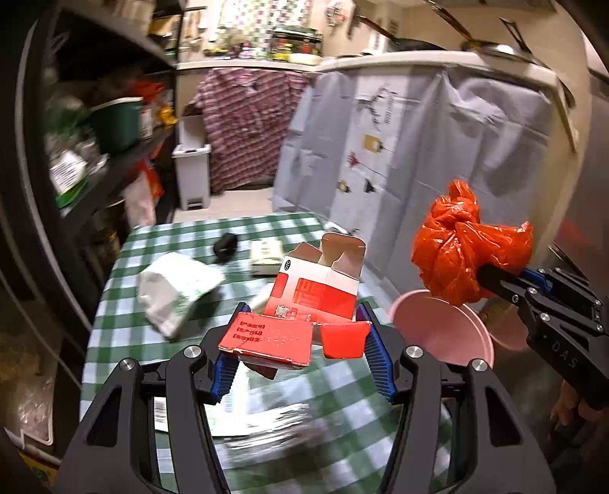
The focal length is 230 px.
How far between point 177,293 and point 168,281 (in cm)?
2.3

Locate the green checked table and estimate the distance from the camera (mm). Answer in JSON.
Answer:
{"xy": [126, 315], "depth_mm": 271}

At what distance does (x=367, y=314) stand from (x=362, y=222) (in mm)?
860

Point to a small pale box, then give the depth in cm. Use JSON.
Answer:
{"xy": [267, 256], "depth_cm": 39.2}

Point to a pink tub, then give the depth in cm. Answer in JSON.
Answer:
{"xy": [442, 331], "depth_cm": 46.4}

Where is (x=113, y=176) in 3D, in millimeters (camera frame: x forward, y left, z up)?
(373, 425, 157)

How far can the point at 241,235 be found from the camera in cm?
48.4

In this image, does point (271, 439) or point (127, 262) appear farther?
point (127, 262)

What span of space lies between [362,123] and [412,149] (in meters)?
0.299

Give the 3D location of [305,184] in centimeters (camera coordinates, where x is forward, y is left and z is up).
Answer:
(115.5, -0.2, 31.8)

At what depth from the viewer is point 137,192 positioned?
24.81 inches

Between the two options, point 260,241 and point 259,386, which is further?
point 260,241

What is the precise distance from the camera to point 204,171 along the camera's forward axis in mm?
1088

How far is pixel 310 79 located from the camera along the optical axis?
110.5 cm

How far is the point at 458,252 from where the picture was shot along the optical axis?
129 millimetres

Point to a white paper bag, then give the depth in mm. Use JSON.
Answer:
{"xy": [179, 289], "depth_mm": 263}

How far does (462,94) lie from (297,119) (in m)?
0.962

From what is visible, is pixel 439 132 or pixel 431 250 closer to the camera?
pixel 431 250

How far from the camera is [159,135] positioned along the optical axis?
2.442 feet

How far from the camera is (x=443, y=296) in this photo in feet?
0.457

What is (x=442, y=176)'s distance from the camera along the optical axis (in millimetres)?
511
